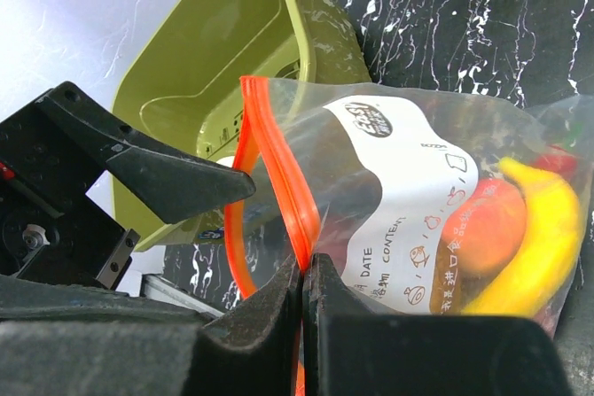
the banana sideways correction:
130 millimeters to the right
viewer distance to the banana:
242 millimeters
